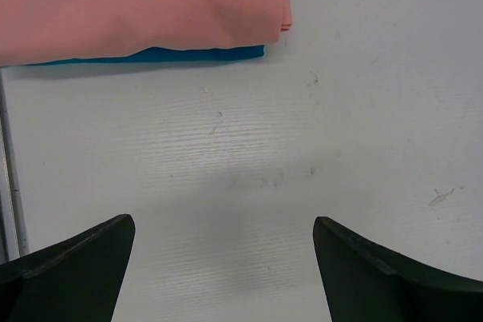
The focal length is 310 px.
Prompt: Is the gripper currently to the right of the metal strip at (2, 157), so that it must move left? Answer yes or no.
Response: yes

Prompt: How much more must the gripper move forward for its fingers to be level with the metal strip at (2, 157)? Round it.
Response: I'd say 5 inches.

